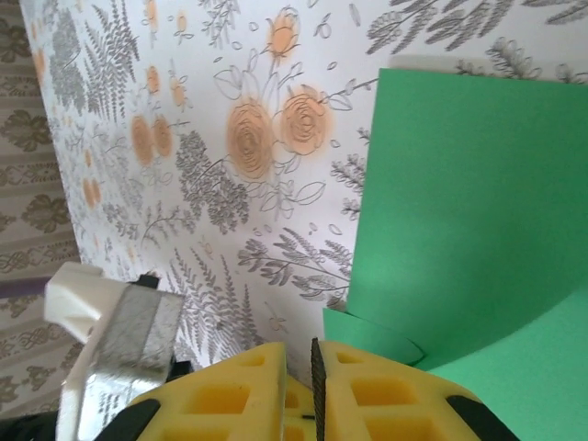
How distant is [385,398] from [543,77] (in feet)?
0.291

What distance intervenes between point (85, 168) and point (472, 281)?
1.510ft

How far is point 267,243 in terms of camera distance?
0.196 meters

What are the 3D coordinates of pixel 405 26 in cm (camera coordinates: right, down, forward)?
(3.5, -6.3, 11.5)

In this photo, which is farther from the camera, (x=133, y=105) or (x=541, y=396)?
(x=133, y=105)

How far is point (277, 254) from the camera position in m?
0.193

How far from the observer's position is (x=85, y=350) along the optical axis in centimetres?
11.2

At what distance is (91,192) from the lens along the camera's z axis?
444 millimetres

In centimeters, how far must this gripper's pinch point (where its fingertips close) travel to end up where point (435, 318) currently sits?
6.0

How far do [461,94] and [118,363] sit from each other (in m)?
0.133

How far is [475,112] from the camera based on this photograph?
10.5cm

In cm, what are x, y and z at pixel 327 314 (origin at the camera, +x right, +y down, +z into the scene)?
(1.5, 4.5, 17.3)

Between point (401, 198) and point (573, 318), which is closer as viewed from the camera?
point (573, 318)

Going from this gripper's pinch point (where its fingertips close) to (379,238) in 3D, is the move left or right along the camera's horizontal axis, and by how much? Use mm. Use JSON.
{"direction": "right", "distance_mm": 31}

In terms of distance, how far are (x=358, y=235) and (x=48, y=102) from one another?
559mm

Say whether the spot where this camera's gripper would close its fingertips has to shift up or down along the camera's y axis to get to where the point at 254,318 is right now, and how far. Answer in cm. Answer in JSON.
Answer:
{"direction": "down", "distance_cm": 2.6}

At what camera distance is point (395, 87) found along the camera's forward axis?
0.122 m

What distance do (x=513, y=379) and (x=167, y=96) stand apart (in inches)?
9.66

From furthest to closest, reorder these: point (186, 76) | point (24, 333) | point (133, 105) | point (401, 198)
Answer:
point (24, 333)
point (133, 105)
point (186, 76)
point (401, 198)

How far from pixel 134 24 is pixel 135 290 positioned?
217 mm

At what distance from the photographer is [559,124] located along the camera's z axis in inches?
3.58

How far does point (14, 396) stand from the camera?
2.004 feet

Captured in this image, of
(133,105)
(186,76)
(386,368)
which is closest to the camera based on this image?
(386,368)

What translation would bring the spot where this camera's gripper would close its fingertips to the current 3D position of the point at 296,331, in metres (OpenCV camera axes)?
(-0.001, 0.025, 0.102)

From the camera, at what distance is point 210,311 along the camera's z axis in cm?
26.8

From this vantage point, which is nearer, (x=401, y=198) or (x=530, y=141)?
(x=530, y=141)

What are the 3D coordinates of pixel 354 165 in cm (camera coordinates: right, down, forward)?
(2.3, -2.2, 14.3)
